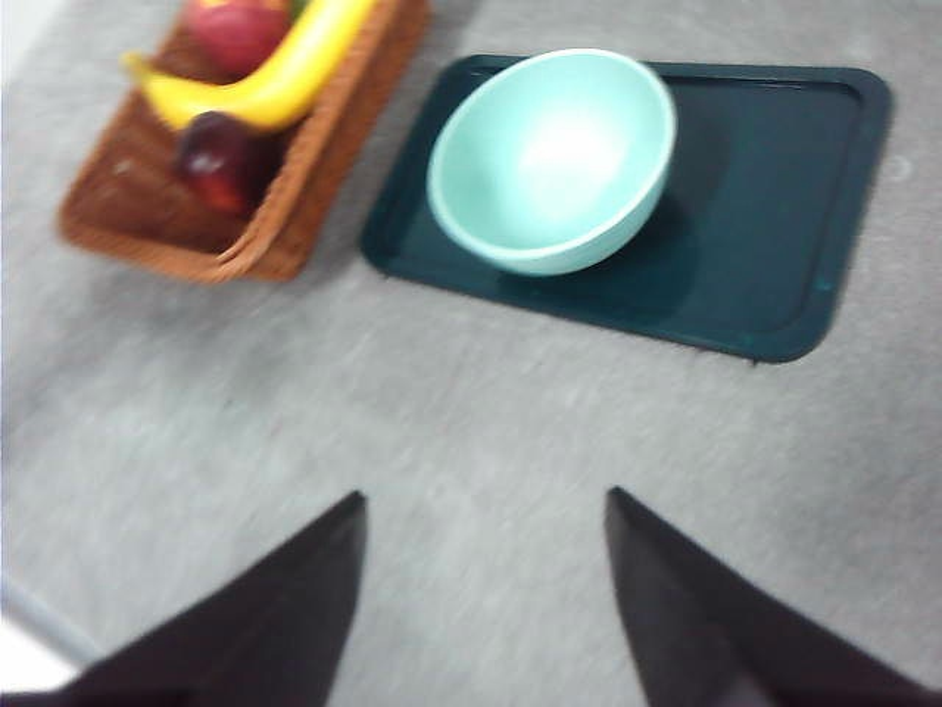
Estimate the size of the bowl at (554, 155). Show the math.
True size ~ 12.1 cm
Edges: (499, 267), (607, 51)
Size in the image = sqrt((607 - 499)**2 + (267 - 51)**2) = 241 px
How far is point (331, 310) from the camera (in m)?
0.41
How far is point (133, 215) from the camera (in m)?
0.47
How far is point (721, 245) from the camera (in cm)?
32.9
